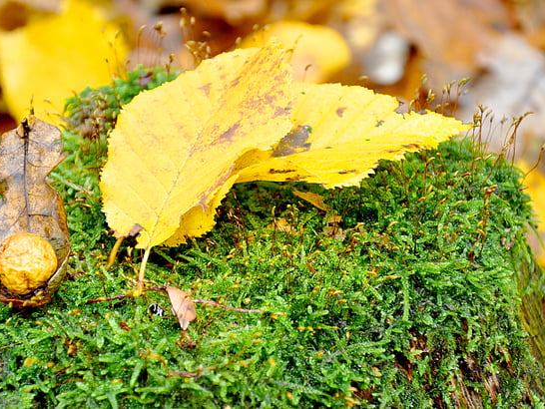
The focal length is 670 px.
Depth-wise, the thin twig at column 225, row 306 or the yellow leaf at column 344, row 138: which comes first? Answer: thin twig
I need to know if the orange fallen leaf at column 182, row 306 is closer than 0.072 m to the camera. Return a boolean. Answer: false
Which has the lower depth value, the spot at pixel column 334, row 93 or the spot at pixel column 255, row 319? Answer: spot at pixel column 255, row 319
Quick one: depth of the spot at pixel column 230, row 324, in metres? Leave out the unit. Answer: 0.165
Tell me how far it is between the thin twig at column 225, row 306 and the yellow leaf at column 344, row 138. Report lengths in metres. Leave out the unit. Answer: 0.064
So how far away from us is the spot at pixel column 273, row 234 in this picture, in metres? Leave out the unit. Answer: 0.189
Measure the spot at pixel column 255, row 319 to the orange fallen leaf at column 182, row 306, straight line. Report lengths in metres. Leave out the unit. Answer: 0.019
